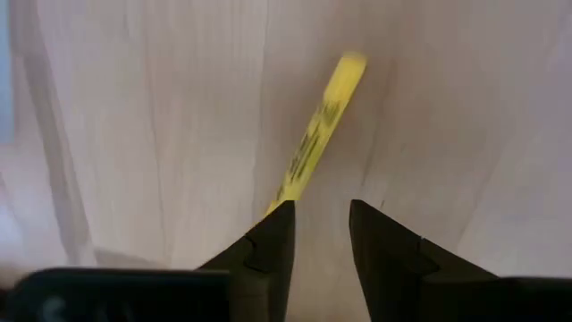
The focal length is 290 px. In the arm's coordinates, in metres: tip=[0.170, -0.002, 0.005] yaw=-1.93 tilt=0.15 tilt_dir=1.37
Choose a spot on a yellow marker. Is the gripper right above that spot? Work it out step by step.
Yellow marker: pixel (315, 134)
Where the gripper would land: (318, 189)
Error right in the picture ≈ -0.002 m
Error up in the picture ≈ 0.027 m
Picture right, in the arm's axes = (cos(yaw), sin(yaw)) = (cos(-1.93), sin(-1.93)) = (-0.352, -0.936)
Picture up, in the arm's axes = (-sin(yaw), cos(yaw)) = (0.936, -0.352)
Move = error right · picture right + error up · picture up = -0.002 · (-0.352, -0.936) + 0.027 · (0.936, -0.352) = (0.026, -0.008) m
Target = tip + move = (0.170, -0.002) + (0.026, -0.008) = (0.196, -0.010) m
Length of the move = √(0.026² + (-0.008)²) = 0.027 m
Lined up (within 0.02 m)? 0.027 ≥ 0.02, so no
